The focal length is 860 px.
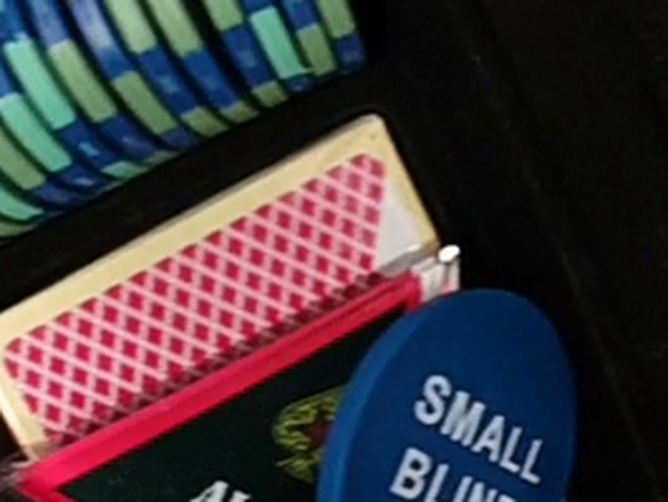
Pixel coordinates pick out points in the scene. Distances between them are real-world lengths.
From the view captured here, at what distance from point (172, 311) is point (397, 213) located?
0.034 m

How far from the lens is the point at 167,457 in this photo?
0.354 ft

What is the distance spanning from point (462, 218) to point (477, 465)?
0.034 meters

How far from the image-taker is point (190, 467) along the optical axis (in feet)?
0.356

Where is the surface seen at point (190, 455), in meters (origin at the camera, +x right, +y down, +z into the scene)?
(-0.019, 0.027, 0.109)

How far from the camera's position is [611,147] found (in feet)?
0.371

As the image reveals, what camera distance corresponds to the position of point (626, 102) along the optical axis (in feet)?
0.371

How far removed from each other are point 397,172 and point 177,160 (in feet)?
0.100

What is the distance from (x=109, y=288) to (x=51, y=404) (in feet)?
0.056

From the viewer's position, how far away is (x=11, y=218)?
0.099 meters

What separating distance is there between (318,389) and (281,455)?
0.033 feet

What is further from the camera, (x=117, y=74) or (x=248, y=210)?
(x=248, y=210)

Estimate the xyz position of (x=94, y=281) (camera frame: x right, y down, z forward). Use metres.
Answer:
(-0.031, 0.004, 0.108)

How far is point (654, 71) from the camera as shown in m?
0.115

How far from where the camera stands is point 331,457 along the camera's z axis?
0.322 ft

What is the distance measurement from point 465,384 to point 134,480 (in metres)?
0.044

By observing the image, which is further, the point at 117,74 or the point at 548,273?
the point at 548,273

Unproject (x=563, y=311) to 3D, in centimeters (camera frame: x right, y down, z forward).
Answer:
(3.2, 0.9, 11.6)

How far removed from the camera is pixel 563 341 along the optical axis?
0.120 m

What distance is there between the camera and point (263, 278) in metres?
0.114
